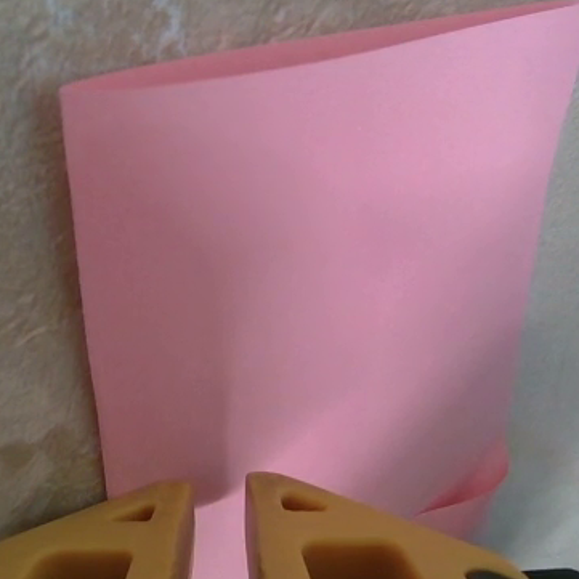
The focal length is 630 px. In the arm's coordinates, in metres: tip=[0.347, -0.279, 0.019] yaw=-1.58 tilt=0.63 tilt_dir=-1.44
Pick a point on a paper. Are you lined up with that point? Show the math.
Paper: pixel (311, 262)
Going straight down, the gripper lands at: (205, 495)
Error right in the image ≈ 0.018 m
Error up in the image ≈ 0.035 m
Image right, in the arm's axes = (cos(yaw), sin(yaw)) = (cos(-1.58), sin(-1.58)) = (-0.009, -1.000)
Image up, in the arm's axes = (-sin(yaw), cos(yaw)) = (1.000, -0.009)
Move = error right · image right + error up · image up = 0.018 · (-0.009, -1.000) + 0.035 · (1.000, -0.009) = (0.035, -0.018) m
New position = tip + move = (0.347, -0.279) + (0.035, -0.018) = (0.382, -0.297) m
Distance to move = √(0.035² + (-0.018)²) = 0.039 m
Lined up (within 0.02 m)? 0.039 ≥ 0.02, so no
